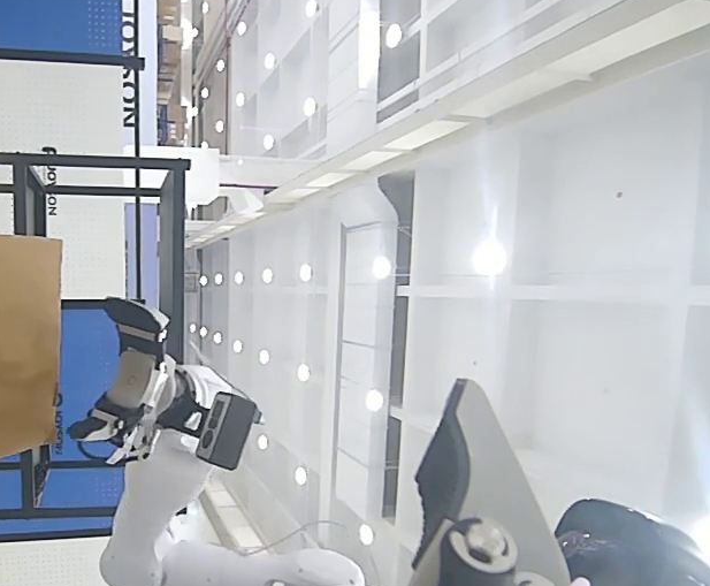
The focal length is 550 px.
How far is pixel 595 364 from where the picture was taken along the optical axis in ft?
15.482

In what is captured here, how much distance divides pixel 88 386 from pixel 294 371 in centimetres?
425.8

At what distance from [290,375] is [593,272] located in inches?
145.41

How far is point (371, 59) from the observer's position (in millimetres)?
6169

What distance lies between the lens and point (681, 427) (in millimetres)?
4254

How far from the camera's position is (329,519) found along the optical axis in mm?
6398

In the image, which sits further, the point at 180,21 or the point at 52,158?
the point at 180,21

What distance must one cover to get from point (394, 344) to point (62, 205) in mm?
4035

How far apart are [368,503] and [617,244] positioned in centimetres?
343.7

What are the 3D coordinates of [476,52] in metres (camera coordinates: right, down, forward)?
(0.990, -2.032, 5.396)

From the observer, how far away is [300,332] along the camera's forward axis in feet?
23.333

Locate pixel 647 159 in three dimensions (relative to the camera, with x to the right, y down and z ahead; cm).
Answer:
(201.8, -92.5, 470.2)

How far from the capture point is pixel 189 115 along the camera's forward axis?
718.1 centimetres

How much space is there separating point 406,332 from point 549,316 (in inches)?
60.16

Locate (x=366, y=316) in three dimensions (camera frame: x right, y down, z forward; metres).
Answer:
(0.121, 0.257, 6.430)

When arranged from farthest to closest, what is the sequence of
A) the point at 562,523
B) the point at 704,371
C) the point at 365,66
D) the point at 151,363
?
1. the point at 365,66
2. the point at 704,371
3. the point at 562,523
4. the point at 151,363

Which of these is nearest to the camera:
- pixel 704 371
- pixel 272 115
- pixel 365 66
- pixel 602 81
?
pixel 704 371

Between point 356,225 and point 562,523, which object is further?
point 356,225

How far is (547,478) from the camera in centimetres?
485.5

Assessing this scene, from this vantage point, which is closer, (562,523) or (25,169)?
(562,523)

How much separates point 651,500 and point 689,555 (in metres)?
4.213

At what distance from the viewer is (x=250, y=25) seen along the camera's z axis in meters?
7.334

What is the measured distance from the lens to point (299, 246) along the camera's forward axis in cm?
727.3
